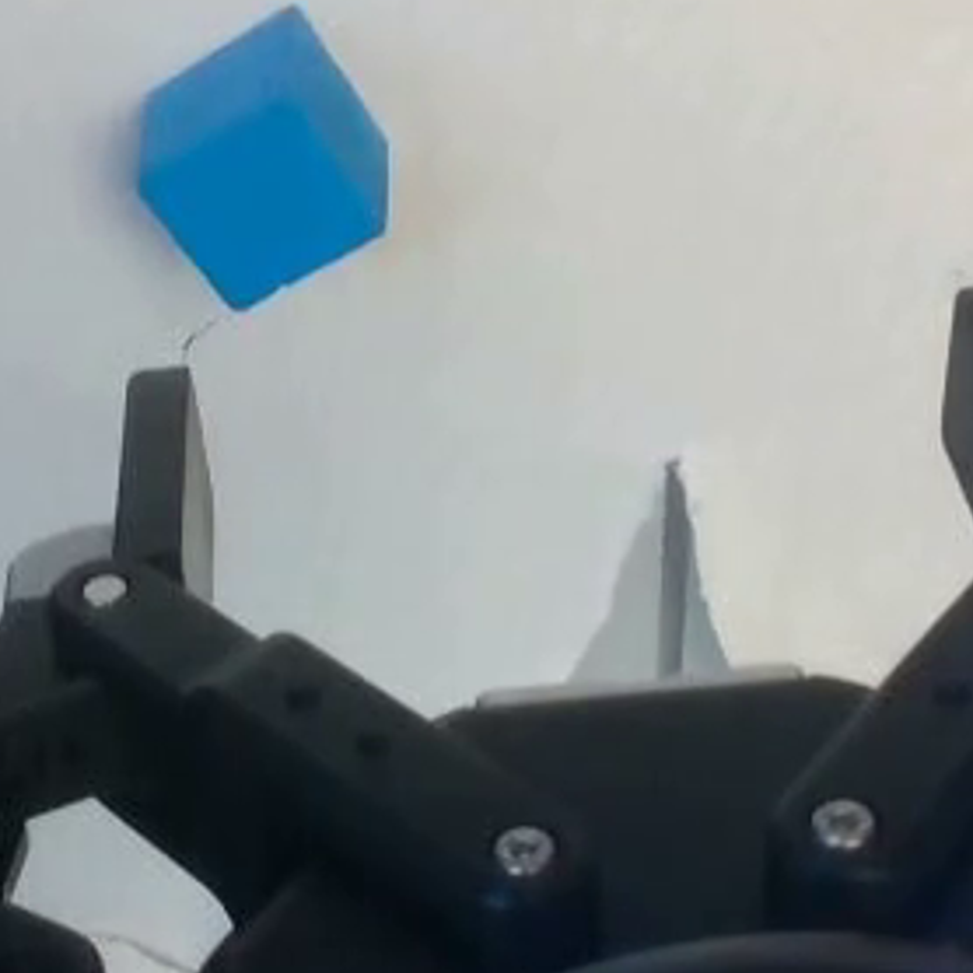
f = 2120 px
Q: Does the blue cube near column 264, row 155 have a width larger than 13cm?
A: Nope
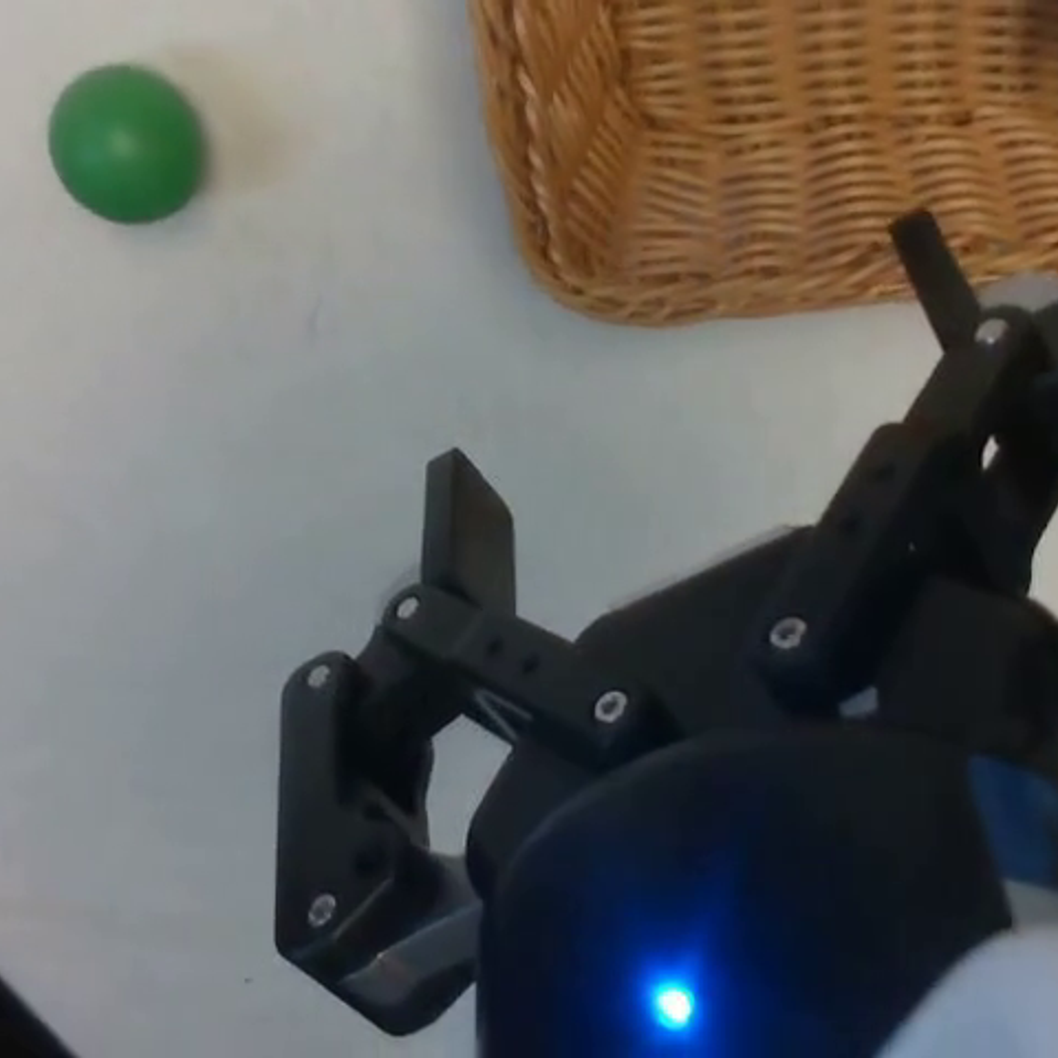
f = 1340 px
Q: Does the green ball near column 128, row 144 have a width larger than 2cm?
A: Yep
